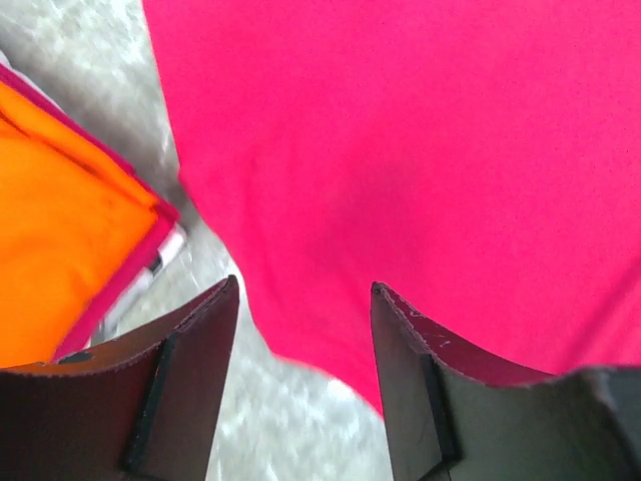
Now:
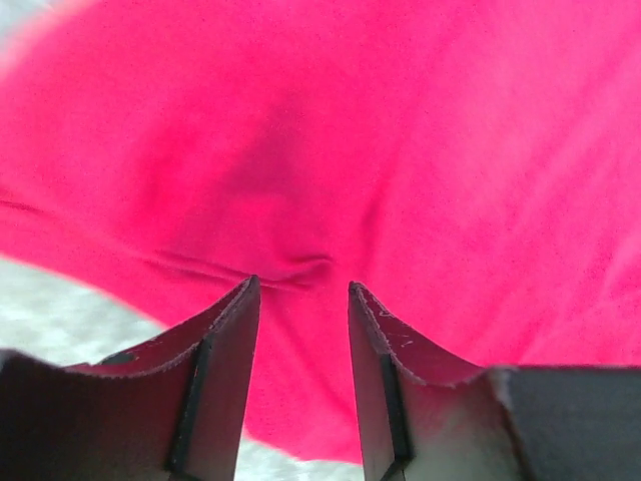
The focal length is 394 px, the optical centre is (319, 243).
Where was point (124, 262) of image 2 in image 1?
[308, 331]
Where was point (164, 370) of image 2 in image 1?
on the gripper
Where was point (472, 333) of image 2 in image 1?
hidden
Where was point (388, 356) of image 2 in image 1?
on the gripper
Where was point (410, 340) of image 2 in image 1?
on the gripper
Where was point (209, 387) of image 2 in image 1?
on the gripper
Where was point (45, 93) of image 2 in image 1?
[270, 233]
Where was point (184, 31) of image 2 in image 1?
[348, 194]
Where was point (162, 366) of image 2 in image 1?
on the gripper
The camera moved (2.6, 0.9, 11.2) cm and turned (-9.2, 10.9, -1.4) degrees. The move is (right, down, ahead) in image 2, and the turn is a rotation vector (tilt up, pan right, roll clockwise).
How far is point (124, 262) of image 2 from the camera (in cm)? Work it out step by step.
Match in image 1: (308, 331)
Lens distortion: small
Corrected for the turn = (308, 331) rotated by (9.2, -10.9, 1.4) degrees = (231, 266)
Shift in x = 231 - 124 = 107 px
Pixels from centre = 231 - 319 = -88 px
Depth = (focal length * move right - pixels from centre * move ahead) / shift = (394 * 2.6 - (-88) * 11.2) / 107 = (1024.4 - (-985.6)) / 107 = 2010 / 107 = 18.8 cm
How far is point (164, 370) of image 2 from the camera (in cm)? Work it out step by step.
Match in image 1: it moves with the camera, so can't triangulate
Depth ~ 6.3 cm
